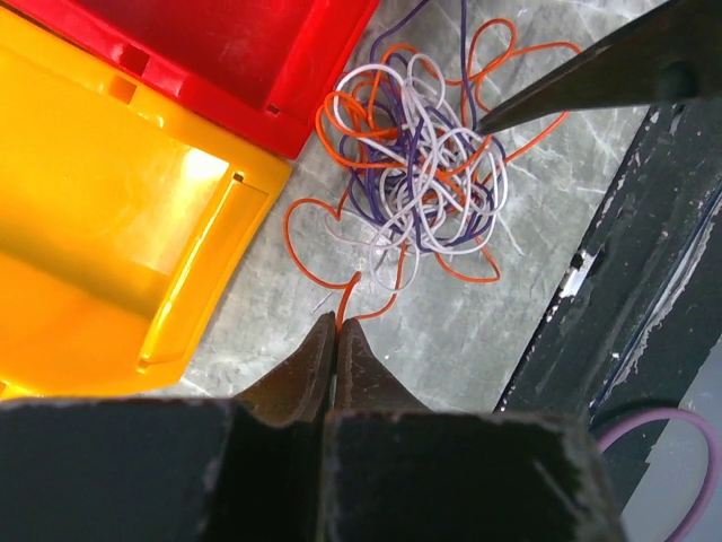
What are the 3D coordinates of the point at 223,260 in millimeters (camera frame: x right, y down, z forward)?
(-60, -6, 195)

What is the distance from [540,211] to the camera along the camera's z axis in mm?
247

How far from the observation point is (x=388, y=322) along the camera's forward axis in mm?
253

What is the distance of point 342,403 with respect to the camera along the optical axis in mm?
78

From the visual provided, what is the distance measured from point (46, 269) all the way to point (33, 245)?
1.3cm

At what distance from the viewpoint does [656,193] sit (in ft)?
0.827

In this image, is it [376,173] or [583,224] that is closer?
[376,173]

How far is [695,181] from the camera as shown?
9.95 inches

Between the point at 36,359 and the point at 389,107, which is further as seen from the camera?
the point at 389,107

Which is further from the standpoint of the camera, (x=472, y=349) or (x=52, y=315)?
(x=472, y=349)

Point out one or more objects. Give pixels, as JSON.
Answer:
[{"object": "orange cable", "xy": [349, 291]}]

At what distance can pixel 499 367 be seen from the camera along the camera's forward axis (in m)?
0.271

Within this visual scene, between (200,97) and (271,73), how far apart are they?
75mm

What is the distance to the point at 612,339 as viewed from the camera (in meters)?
0.274

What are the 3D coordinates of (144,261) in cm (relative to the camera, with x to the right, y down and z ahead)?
(-10.9, -0.6, 22.3)

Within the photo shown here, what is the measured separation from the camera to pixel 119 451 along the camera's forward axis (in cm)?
3.2

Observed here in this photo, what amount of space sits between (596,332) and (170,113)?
0.855 ft
